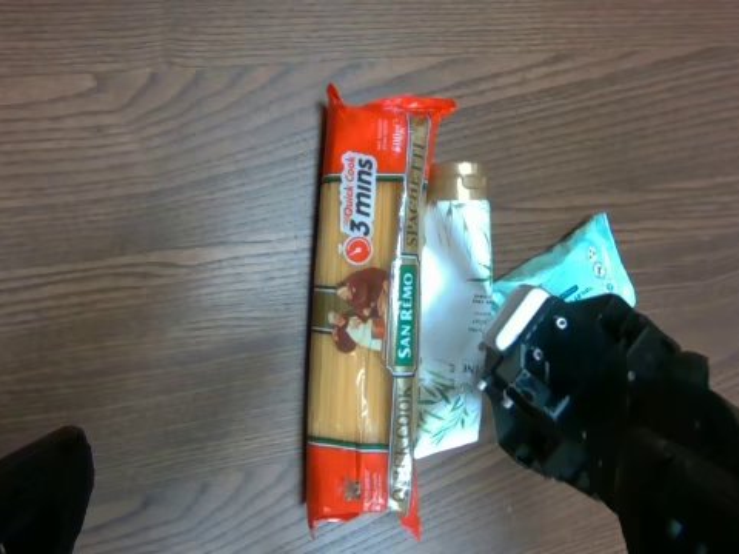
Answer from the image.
Taking depth into account, pixel 450,106 and pixel 705,299 are 0.31 meters apart.
The image puts pixel 450,106 at a depth of 0.36 meters.
Pixel 462,296 and pixel 143,237 are 0.22 meters apart.
Pixel 705,299 sits 0.47 meters from the camera.
The estimated depth of pixel 699,299 from the camera is 0.47 meters.
